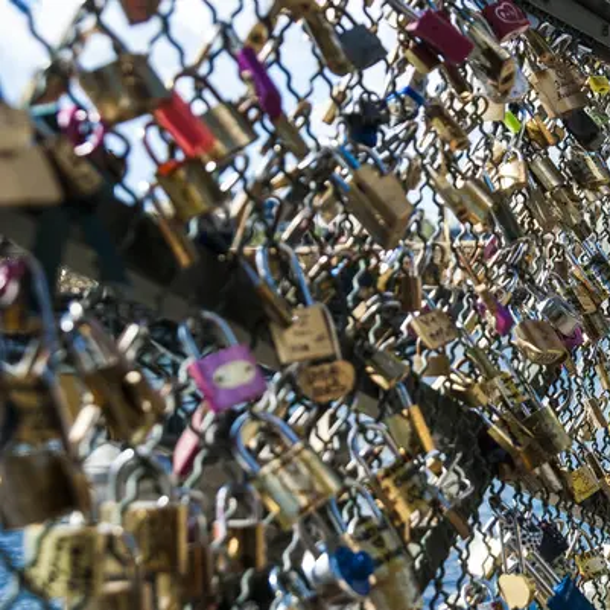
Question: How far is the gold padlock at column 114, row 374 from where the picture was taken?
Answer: Roughly 75.3 cm.

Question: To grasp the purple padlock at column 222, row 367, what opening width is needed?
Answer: Roughly 3.4 cm.

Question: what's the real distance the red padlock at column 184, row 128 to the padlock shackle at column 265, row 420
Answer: Roughly 16.7 cm.

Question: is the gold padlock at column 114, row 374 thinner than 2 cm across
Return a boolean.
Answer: False

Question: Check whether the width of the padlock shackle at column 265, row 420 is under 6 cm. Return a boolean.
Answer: True

